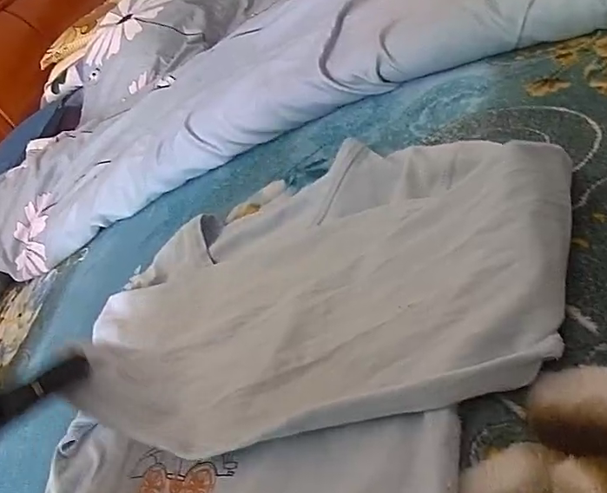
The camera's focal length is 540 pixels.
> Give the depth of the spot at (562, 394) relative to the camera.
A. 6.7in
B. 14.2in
A
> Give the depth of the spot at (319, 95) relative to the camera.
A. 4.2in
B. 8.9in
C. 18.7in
C
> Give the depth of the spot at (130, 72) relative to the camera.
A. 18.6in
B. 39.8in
B
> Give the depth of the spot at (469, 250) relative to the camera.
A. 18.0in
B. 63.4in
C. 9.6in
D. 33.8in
C
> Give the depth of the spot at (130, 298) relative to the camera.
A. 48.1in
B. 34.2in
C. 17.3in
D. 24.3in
C
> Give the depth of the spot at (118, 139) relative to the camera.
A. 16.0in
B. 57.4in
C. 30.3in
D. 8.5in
C
